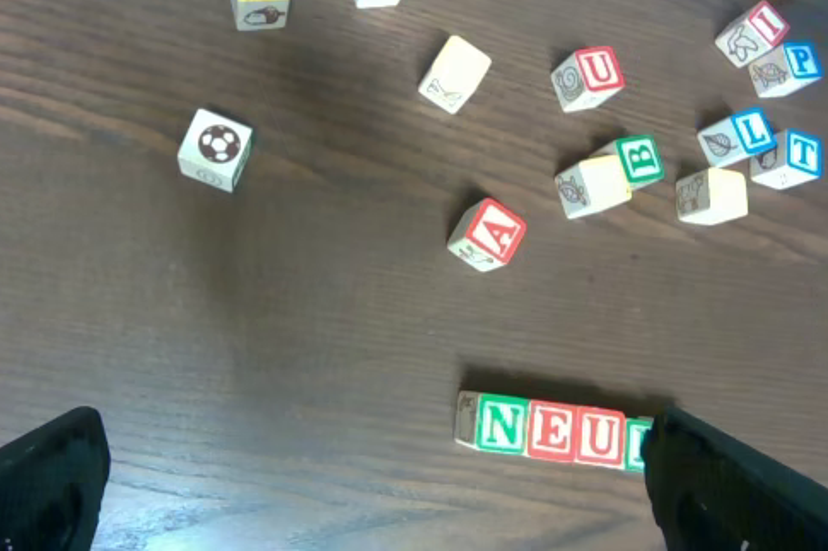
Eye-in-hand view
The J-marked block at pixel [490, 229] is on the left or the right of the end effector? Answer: right
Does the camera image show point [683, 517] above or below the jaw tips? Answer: below
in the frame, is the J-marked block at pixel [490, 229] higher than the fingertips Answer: yes
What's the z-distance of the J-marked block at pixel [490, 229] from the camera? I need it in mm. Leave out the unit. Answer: 316
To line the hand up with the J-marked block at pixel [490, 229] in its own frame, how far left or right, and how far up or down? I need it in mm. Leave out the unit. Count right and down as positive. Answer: 68, 59
